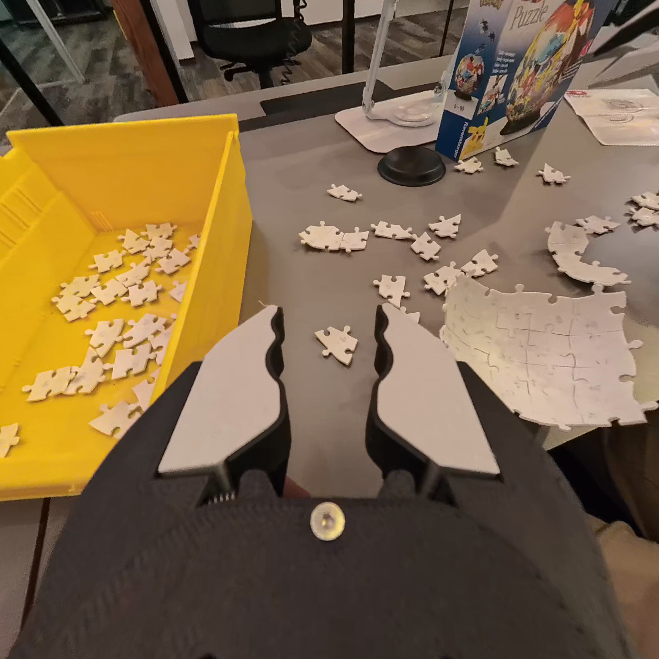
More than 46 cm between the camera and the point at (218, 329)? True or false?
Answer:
False.
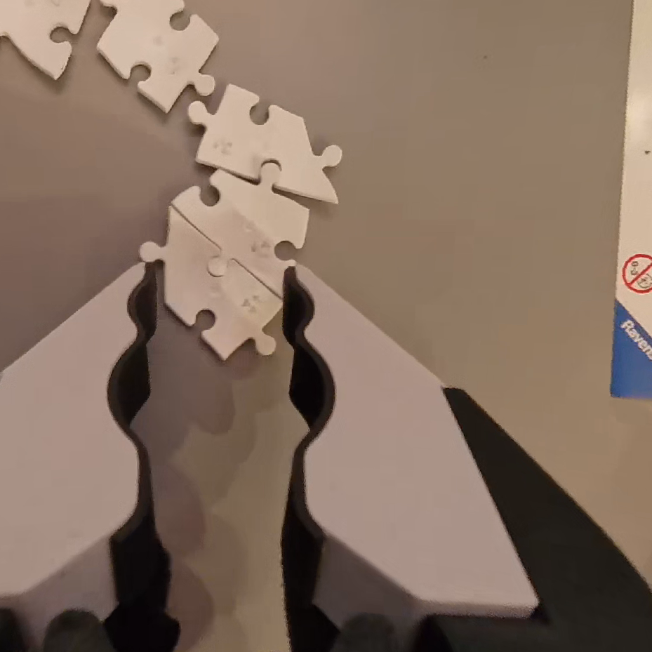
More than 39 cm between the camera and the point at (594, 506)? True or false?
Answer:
False.
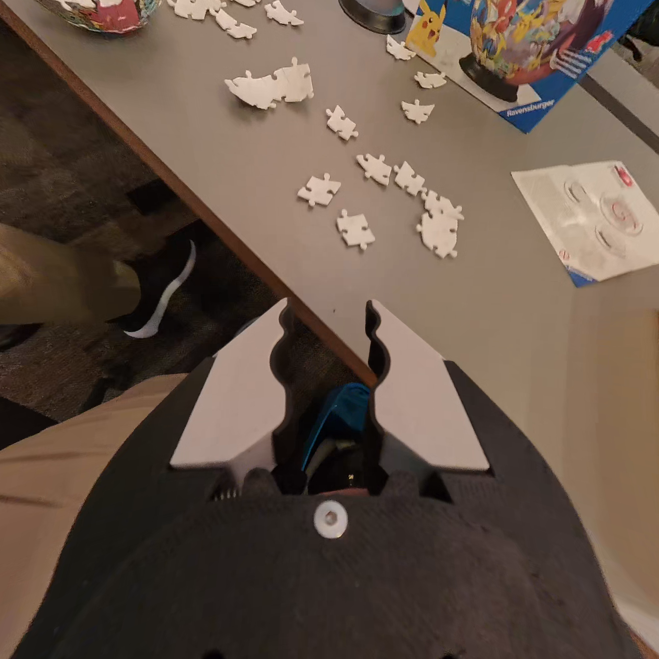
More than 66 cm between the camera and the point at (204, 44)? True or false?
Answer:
False.
